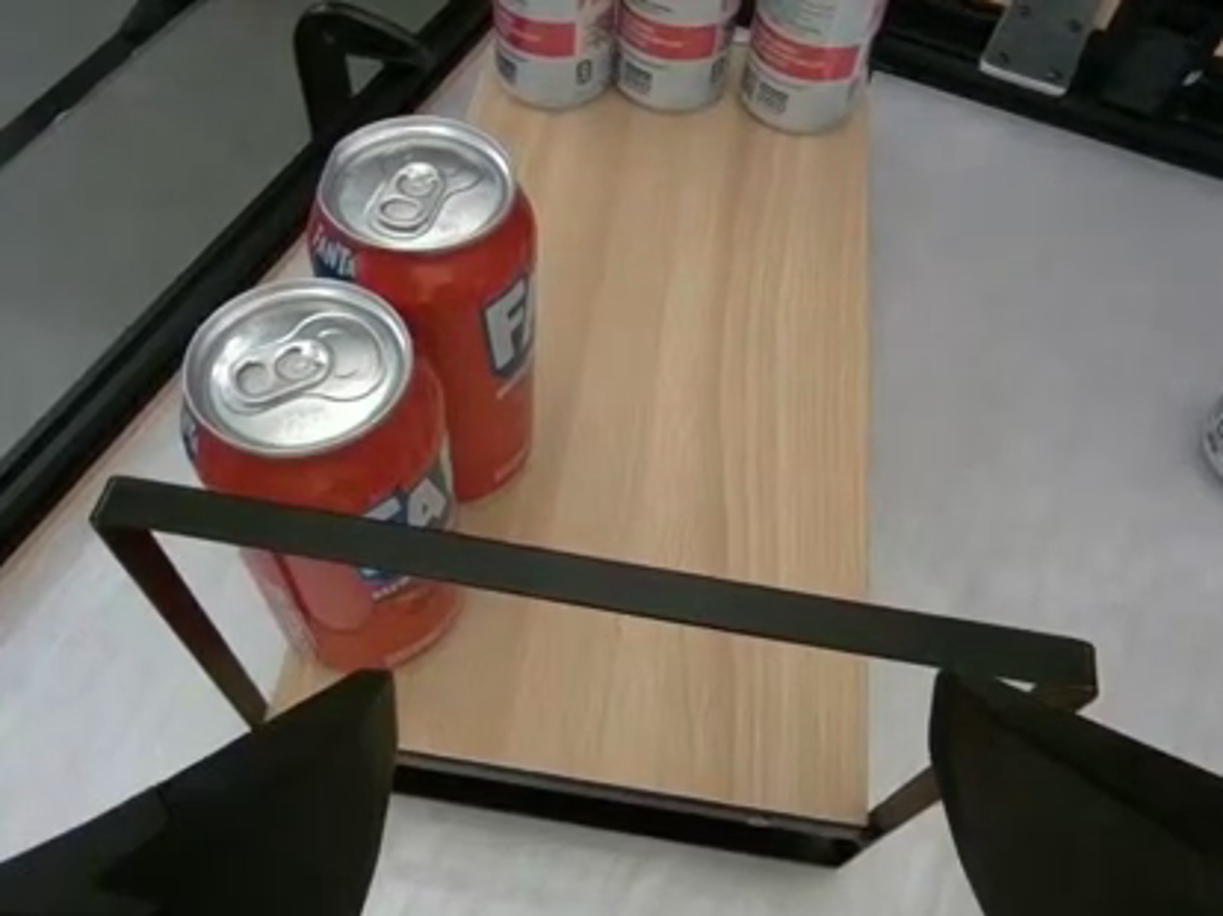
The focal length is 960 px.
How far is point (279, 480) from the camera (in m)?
0.218
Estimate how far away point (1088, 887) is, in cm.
7.8
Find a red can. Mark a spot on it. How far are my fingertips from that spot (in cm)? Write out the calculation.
Where the fingertips would meet: pixel (655, 709), depth ≈ 11.0 cm
Red can: pixel (423, 234), depth ≈ 24.9 cm
Ahead = object depth - fingertip depth = 24.9 - 11.0 = 13.9 cm
Right of the fingertips ≈ -4.7 cm
Down from the fingertips ≈ -9.9 cm
Straight-line distance = sqrt(ahead^2 + right^2 + down^2) = sqrt(13.9^2 + (-4.7)^2 + (-9.9)^2) = 17.7 cm
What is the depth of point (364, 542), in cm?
18.8
